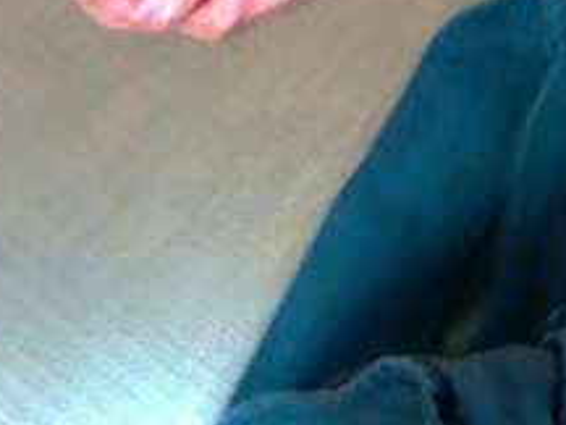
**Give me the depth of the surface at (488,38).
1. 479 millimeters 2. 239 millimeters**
2. 239 millimeters

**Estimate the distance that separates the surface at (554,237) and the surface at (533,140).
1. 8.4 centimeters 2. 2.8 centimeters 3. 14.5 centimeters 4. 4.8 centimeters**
2. 2.8 centimeters

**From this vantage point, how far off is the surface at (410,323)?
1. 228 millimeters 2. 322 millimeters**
1. 228 millimeters

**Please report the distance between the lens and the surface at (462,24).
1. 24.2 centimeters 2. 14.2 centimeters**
1. 24.2 centimeters

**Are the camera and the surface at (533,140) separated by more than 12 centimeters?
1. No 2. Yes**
2. Yes

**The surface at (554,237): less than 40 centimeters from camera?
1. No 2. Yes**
2. Yes

